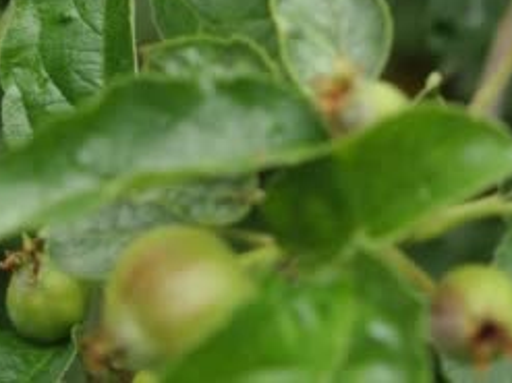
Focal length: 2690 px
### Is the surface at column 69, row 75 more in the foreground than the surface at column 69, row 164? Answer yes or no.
No

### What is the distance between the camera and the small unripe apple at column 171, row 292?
40.2 cm

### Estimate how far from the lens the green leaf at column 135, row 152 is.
40.9 cm

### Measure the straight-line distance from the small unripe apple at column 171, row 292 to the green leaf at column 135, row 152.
2.2 cm

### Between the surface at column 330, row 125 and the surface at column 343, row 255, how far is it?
2.6 cm

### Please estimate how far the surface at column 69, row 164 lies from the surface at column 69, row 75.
7.8 cm

